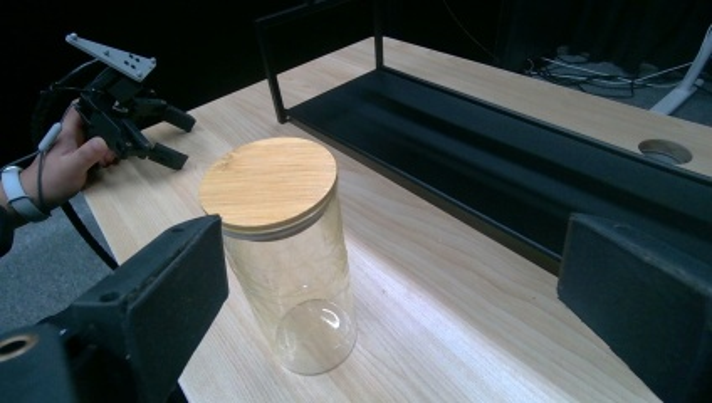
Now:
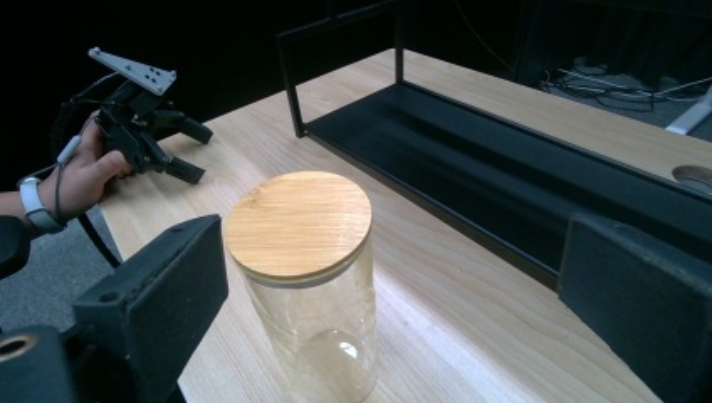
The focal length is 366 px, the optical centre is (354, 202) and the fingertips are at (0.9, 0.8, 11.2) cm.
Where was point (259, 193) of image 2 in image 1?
[231, 158]
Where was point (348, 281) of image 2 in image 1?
[316, 234]
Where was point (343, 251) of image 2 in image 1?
[309, 203]
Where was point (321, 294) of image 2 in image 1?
[290, 246]
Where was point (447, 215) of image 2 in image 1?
[425, 191]
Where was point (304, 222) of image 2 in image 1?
[273, 180]
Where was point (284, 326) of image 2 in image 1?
[257, 280]
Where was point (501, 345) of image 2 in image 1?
[473, 307]
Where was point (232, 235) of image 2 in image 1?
[205, 194]
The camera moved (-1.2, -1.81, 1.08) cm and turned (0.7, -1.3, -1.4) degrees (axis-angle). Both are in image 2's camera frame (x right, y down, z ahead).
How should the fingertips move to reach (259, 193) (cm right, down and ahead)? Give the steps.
Same point in image 1: (231, 158)
Lens distortion: small
Without the rotation = (231, 158) rotated by (-0.7, 1.3, 1.4) degrees = (241, 160)
Shift in y = 160 - 193 = -33 px
Pixels from centre = 160 - 202 = -42 px
Depth = (focal length * move down - pixels from centre * move ahead) / shift = (366 * (-1.81) - (-42) * 1.08) / (-33) = (-662.46 - (-45.36)) / (-33) = -617.1 / (-33) = 18.7 cm
Right of the camera = (x - centre x) * depth / focal length = (259 - 354) * 18.7 / 366 = -4.9 cm
Down from the camera = (y - centre y) * depth / focal length = (193 - 202) * 18.7 / 366 = -0.5 cm
Offset = (right, down, depth) - fingertips = (-4.9, -0.5, 18.7) - (0.9, 0.8, 11.2) = (-5.8, -1.3, 7.5) cm
Between the fingers? no
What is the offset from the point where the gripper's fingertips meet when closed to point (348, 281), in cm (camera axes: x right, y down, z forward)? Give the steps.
Same point in image 1: (316, 234)
Lens distortion: small
Without the rotation = (316, 234) rotated by (-0.7, 1.3, 1.4) degrees = (324, 238)
Shift in y = 238 - 281 = -43 px
Pixels from centre = 238 - 202 = 36 px
Depth = (focal length * move down - pixels from centre * move ahead) / shift = (366 * (-1.81) - 36 * 1.08) / (-43) = (-662.46 - 38.88) / (-43) = -701.34 / (-43) = 16.3 cm
Right of the camera = (x - centre x) * depth / focal length = (348 - 354) * 16.3 / 366 = -0.3 cm
Down from the camera = (y - centre y) * depth / focal length = (281 - 202) * 16.3 / 366 = 3.5 cm
Offset = (right, down, depth) - fingertips = (-0.3, 3.5, 16.3) - (0.9, 0.8, 11.2) = (-1.2, 2.7, 5.1) cm
Between the fingers? no
